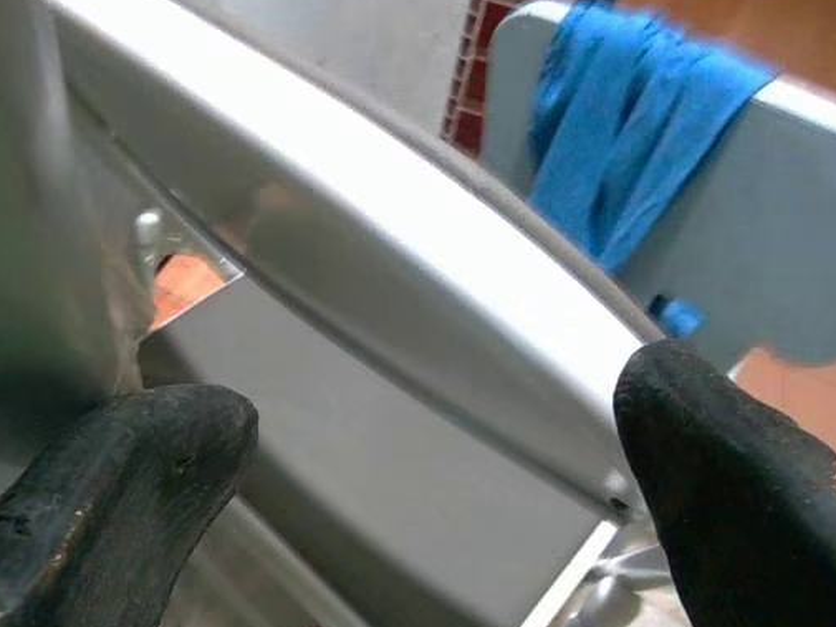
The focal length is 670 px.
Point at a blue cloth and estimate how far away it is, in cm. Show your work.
Position in the image: (636, 100)
Endpoints: (548, 60), (691, 172)
Apparent size = √((691 - 548)² + (172 - 60)²) = 182 px
Actual size ≈ 12.1 cm
Depth = focal length · actual size / apparent size = 670 · 12.1 / 182 = 44.5 cm
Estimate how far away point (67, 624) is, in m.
0.060
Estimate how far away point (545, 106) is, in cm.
46.0
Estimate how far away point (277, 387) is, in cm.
49.4
